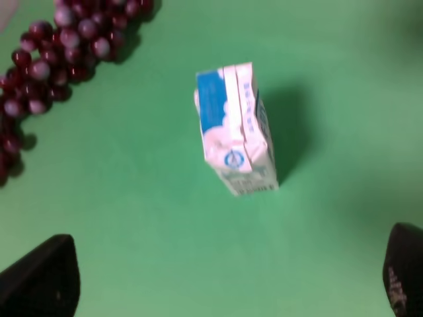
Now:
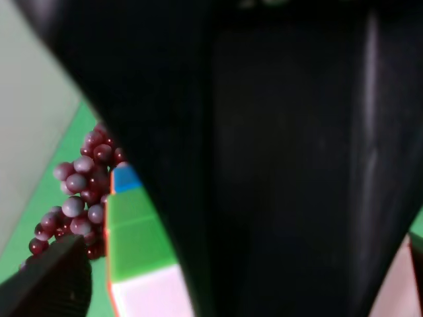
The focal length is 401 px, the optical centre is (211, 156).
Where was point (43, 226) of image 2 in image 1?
[30, 33]
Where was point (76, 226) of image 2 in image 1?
[66, 35]
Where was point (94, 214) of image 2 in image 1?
[84, 27]
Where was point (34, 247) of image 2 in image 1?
[17, 57]
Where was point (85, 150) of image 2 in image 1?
out of view
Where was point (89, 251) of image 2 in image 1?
[73, 70]
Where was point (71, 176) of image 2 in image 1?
out of view
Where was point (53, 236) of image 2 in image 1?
[37, 50]
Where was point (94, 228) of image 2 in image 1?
[81, 46]
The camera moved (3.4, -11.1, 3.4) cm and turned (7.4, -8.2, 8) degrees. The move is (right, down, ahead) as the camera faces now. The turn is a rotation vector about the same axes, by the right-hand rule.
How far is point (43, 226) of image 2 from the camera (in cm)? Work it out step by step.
Match in image 1: (30, 33)
Lens distortion: small
Without the rotation = (30, 33) rotated by (-7.4, 8.2, -8) degrees = (88, 113)
Parallax in y = 113 - 226 = -113 px
Pixels from centre = 113 - 156 = -43 px
Depth = (focal length * move down - pixels from centre * move ahead) / parallax = (401 * (-11.1) - (-43) * 3.4) / (-113) = (-4451.1 - (-146.2)) / (-113) = -4304.9 / (-113) = 38.1 cm
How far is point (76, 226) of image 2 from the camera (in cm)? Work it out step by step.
Match in image 1: (66, 35)
Lens distortion: small
Without the rotation = (66, 35) rotated by (-7.4, 8.2, -8) degrees = (120, 109)
Parallax in y = 109 - 226 = -117 px
Pixels from centre = 109 - 156 = -47 px
Depth = (focal length * move down - pixels from centre * move ahead) / parallax = (401 * (-11.1) - (-47) * 3.4) / (-117) = (-4451.1 - (-159.8)) / (-117) = -4291.3 / (-117) = 36.7 cm
